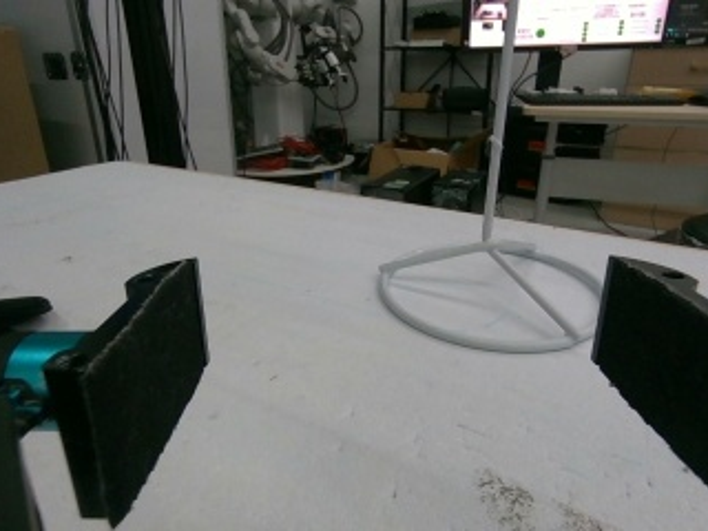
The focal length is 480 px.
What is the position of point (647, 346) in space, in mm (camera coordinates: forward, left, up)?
(87, -53, -15)

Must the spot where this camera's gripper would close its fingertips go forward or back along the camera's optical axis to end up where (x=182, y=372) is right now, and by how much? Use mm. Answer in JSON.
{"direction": "back", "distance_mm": 26}

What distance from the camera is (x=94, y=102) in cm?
203.0

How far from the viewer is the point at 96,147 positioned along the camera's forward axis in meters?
2.095

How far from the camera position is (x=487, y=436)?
185 millimetres

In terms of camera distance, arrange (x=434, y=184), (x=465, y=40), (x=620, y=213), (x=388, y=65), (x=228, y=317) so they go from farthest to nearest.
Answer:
(x=388, y=65) > (x=620, y=213) > (x=434, y=184) > (x=465, y=40) > (x=228, y=317)

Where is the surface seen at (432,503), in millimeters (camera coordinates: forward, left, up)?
(157, -26, -78)

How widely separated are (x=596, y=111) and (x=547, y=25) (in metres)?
0.408

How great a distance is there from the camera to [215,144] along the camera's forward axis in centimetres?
261.4

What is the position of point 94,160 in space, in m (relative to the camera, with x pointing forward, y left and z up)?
(2.135, 1.167, 0.472)

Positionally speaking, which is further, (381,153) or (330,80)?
(330,80)

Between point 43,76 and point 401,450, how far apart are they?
253.1 centimetres

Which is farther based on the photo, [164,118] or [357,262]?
[164,118]

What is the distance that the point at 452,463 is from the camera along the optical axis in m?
0.173

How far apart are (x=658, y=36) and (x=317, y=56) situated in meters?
2.073

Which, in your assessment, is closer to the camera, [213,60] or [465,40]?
[465,40]

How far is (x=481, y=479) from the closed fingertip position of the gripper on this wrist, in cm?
9.3

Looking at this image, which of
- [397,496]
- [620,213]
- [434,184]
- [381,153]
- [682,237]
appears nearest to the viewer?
[397,496]

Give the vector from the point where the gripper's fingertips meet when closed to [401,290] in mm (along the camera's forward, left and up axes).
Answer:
(186, -21, -7)

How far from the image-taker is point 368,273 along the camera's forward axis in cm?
32.3

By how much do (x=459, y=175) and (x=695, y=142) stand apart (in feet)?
3.197

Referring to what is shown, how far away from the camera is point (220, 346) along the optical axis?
24.3cm

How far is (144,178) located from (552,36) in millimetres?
1419

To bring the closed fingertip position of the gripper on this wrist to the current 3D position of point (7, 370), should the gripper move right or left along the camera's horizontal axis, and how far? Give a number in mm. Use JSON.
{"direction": "left", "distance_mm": 58}

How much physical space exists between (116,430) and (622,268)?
92 mm

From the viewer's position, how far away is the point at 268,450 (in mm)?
179

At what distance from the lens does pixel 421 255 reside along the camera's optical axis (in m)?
0.331
